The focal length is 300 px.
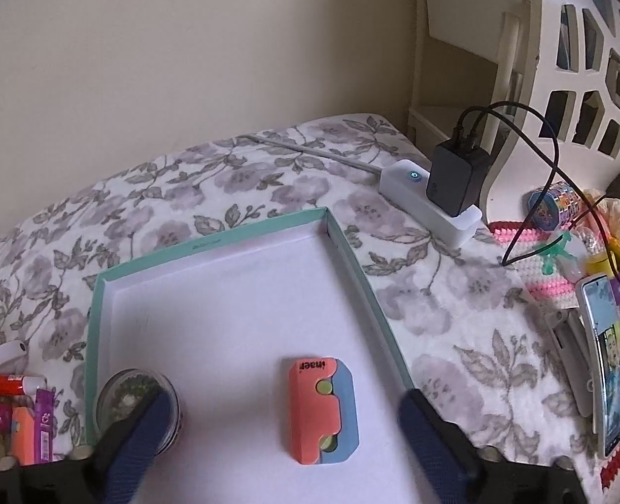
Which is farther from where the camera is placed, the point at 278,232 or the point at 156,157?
the point at 156,157

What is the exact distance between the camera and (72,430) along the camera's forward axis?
0.168m

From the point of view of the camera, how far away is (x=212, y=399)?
7.61 inches

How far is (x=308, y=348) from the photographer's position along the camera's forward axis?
220 mm

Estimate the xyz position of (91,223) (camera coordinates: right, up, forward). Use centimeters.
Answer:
(-29.8, 5.3, 34.2)

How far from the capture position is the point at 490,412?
0.179m

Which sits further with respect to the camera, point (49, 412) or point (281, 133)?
point (281, 133)

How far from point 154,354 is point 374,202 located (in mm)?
269

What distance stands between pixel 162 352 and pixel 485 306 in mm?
286

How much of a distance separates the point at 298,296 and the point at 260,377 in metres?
0.075

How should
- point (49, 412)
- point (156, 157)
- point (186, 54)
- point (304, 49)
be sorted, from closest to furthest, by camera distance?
1. point (49, 412)
2. point (186, 54)
3. point (304, 49)
4. point (156, 157)

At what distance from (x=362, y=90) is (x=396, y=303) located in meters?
0.409

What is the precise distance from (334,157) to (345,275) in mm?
194

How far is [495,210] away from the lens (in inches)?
12.59

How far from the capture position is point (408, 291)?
10.03 inches

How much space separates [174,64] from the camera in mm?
362

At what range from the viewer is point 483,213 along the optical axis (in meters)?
0.323

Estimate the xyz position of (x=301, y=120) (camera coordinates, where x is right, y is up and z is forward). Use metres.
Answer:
(-0.011, 0.230, 0.492)

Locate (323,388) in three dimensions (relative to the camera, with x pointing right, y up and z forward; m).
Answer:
(0.009, -0.085, 0.178)

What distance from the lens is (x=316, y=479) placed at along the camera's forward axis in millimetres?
155

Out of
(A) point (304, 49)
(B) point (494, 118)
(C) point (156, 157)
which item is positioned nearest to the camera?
(B) point (494, 118)

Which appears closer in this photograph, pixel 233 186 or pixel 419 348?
pixel 419 348

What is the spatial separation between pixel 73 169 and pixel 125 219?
20.4 cm
